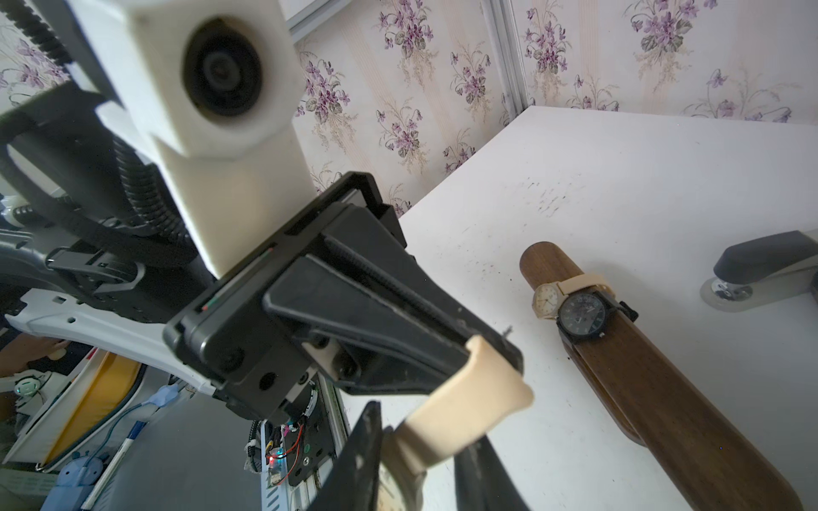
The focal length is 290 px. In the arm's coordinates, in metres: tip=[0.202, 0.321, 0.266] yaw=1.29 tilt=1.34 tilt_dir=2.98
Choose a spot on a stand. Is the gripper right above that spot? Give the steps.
Stand: at (663, 398)
Where the gripper would land: below the picture
Error right in the picture ≈ 0.112 m
Error up in the picture ≈ 0.053 m
Picture right, in the arm's axes = (cos(yaw), sin(yaw)) = (cos(1.29), sin(1.29)) = (0.277, 0.961)
Picture up, in the arm's axes = (-sin(yaw), cos(yaw)) = (-0.961, 0.277)
Move = error right × picture right + error up × picture up = 0.112 × (0.277, 0.961) + 0.053 × (-0.961, 0.277) = (-0.020, 0.122) m
Goal = tip + move = (0.202, 0.321) + (-0.020, 0.122) = (0.182, 0.443) m
Distance to move = √((-0.020)² + 0.122²) = 0.124 m
Lined up (within 0.02 m)? 0.124 ≥ 0.02, so no
